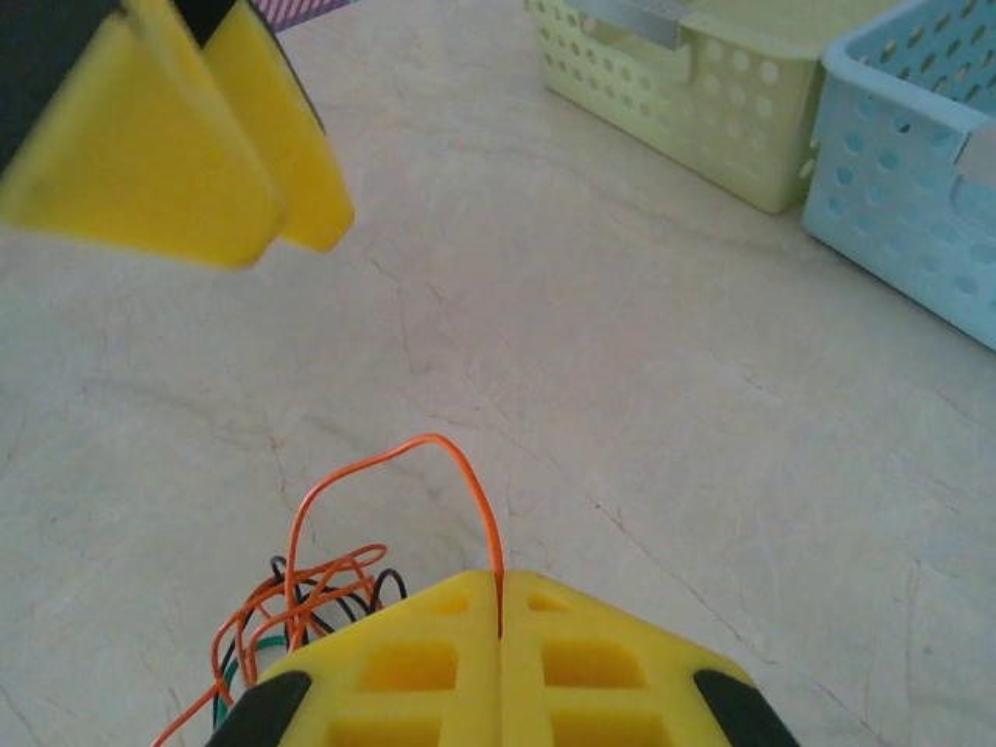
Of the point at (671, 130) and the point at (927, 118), the point at (927, 118) is higher.
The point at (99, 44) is 7.0 in above the table.
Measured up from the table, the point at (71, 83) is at 6.9 in.
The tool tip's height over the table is 4.4 in.
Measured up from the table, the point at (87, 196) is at 6.4 in.
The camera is 8.1 in above the table.
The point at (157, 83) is 6.8 in above the table.
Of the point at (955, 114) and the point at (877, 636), the point at (955, 114) is higher.
